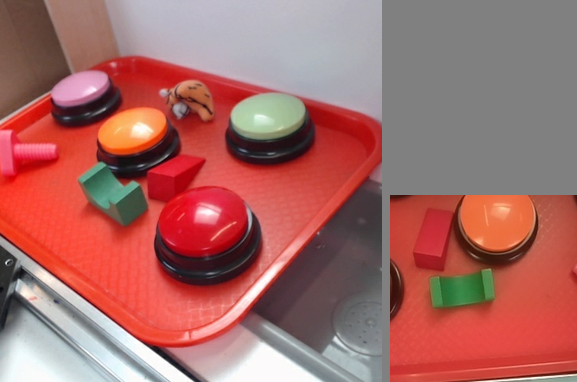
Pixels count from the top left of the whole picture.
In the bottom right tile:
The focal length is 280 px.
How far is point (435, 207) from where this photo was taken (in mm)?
315

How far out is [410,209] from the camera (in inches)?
12.39

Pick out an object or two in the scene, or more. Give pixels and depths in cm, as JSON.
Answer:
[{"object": "red block", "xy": [433, 238], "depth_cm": 29.5}]

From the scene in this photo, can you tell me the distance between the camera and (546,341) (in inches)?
11.49

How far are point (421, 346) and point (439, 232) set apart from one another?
4.75 inches

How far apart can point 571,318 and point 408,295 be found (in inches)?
6.87

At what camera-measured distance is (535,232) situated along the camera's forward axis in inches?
11.71

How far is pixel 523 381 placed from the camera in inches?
11.02

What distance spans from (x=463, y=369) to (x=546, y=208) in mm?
195

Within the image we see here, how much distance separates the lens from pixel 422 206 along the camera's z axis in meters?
0.315

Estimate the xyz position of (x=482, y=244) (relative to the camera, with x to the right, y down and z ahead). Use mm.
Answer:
(-1, -43, 276)

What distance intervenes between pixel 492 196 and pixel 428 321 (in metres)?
0.141

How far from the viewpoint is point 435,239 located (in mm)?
295

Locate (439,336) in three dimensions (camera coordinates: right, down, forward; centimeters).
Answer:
(-4.7, 5.0, 29.3)

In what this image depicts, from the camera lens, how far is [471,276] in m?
0.284
